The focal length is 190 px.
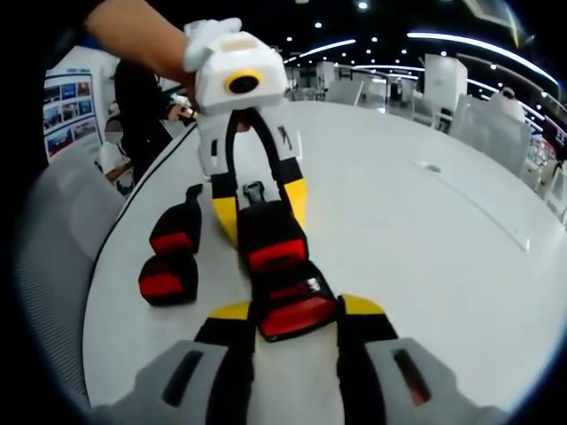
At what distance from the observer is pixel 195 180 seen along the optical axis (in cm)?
30.5

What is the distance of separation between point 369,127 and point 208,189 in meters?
0.530

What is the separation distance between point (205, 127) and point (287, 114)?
0.075 m

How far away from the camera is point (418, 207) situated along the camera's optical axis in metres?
0.201

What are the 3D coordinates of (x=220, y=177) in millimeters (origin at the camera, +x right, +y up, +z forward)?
(-61, 34, 153)

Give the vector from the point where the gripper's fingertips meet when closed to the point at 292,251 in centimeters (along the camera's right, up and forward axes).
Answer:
(-0.2, 3.7, 0.9)

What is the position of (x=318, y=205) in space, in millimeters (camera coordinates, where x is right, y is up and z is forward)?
(34, 13, 217)

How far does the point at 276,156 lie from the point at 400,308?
16.5cm

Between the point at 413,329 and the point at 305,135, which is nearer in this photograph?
the point at 413,329

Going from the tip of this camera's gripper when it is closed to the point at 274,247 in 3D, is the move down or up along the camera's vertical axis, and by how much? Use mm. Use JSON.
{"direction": "up", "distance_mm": 40}

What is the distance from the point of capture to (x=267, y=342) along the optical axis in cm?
10.4

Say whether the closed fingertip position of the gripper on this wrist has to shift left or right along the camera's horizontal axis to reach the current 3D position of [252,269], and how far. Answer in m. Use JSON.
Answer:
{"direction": "left", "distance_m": 0.032}

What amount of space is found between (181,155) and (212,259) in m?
0.438

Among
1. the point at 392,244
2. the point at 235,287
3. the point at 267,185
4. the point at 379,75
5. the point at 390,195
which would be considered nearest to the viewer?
the point at 235,287

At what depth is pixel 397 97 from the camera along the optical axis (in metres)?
4.029

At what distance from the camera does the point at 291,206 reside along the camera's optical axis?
17.0 cm

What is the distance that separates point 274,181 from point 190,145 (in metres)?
0.450

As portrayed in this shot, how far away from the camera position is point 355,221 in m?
0.190

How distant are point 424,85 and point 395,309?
222.26 inches

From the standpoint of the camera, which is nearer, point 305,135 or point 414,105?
point 305,135

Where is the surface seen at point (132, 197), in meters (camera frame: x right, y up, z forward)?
(-0.340, 0.043, 0.297)

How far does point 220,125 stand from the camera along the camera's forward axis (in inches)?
5.49

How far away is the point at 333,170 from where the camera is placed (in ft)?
0.937

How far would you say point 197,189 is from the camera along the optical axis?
267 mm

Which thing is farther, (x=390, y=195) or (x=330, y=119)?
(x=330, y=119)

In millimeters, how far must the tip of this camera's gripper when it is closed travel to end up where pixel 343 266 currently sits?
51

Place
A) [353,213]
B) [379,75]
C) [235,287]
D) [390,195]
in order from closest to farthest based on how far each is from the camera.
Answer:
[235,287] → [353,213] → [390,195] → [379,75]
